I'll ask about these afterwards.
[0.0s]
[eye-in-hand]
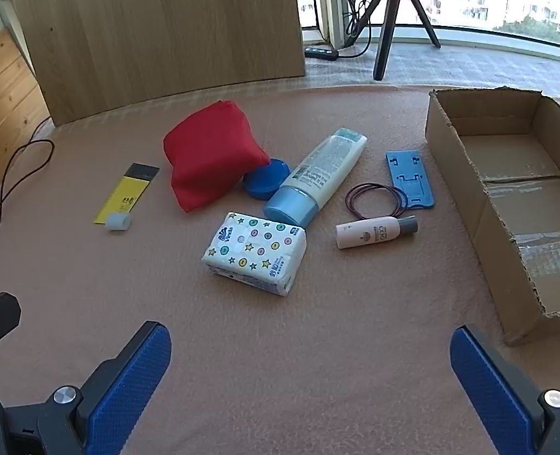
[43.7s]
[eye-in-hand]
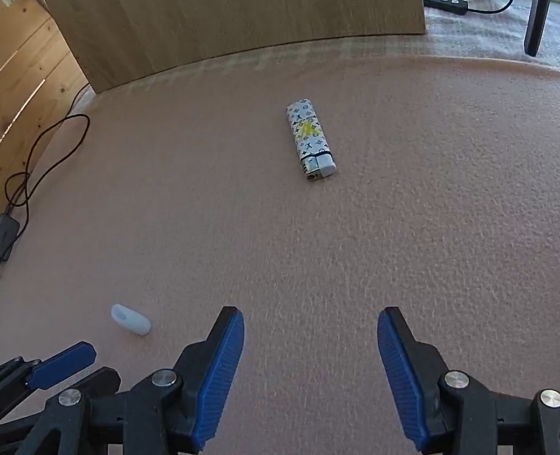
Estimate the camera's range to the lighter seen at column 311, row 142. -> about 0.243 m
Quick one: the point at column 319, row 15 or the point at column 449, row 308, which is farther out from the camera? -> the point at column 319, row 15
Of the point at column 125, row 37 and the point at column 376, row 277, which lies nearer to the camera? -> the point at column 376, row 277
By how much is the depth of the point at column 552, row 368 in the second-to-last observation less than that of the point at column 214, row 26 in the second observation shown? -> 0.176 m
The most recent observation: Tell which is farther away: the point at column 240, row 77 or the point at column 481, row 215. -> the point at column 240, row 77
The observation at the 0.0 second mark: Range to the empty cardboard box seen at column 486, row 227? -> about 0.225 m
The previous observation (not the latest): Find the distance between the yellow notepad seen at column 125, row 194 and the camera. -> about 0.388 m
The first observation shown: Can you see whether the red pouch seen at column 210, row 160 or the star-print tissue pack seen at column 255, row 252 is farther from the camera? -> the red pouch
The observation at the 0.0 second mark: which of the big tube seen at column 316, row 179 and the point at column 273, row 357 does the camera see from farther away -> the big tube seen at column 316, row 179
